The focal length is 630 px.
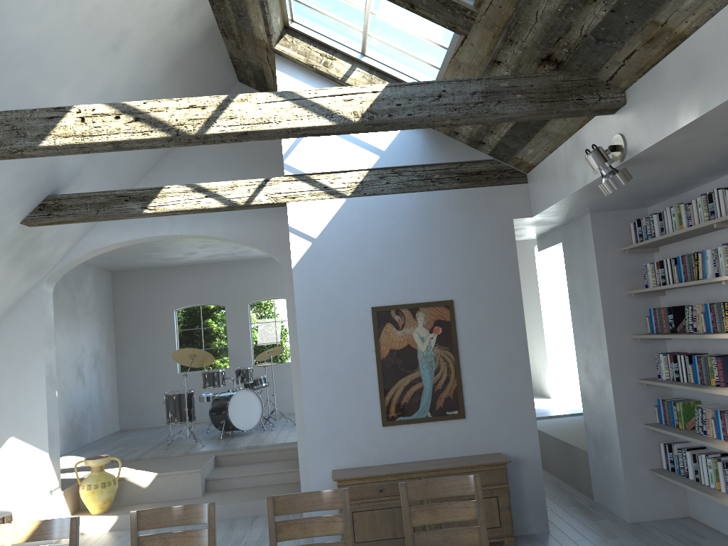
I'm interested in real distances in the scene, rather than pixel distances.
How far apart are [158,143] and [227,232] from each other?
313 cm

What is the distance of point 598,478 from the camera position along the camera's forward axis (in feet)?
20.0

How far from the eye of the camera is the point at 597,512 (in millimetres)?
5882

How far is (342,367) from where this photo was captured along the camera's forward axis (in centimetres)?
554

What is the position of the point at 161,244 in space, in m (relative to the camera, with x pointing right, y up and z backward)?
(-3.02, 0.42, -9.40)

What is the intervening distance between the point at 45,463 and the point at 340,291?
146 inches

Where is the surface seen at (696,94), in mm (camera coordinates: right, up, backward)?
(1653, 889, -3135)

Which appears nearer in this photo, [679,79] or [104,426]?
[679,79]

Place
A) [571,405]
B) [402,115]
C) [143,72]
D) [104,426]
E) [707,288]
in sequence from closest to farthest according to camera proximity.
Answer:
[402,115]
[707,288]
[143,72]
[571,405]
[104,426]

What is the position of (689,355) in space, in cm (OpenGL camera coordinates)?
(261, -66, -506)

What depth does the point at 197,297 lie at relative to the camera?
1191cm

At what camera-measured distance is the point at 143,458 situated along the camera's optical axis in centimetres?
833

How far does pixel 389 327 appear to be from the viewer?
220 inches

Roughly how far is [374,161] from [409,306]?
4.45 ft

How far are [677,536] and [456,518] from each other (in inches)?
105

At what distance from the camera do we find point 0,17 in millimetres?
3710

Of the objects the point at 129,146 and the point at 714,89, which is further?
the point at 129,146

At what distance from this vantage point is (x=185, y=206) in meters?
5.63

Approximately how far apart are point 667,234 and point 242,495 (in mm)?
5201

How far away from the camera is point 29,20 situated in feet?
12.8

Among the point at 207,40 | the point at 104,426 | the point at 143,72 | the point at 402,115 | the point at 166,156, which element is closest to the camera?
the point at 402,115

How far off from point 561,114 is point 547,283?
7.04 m

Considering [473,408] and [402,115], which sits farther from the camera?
[473,408]
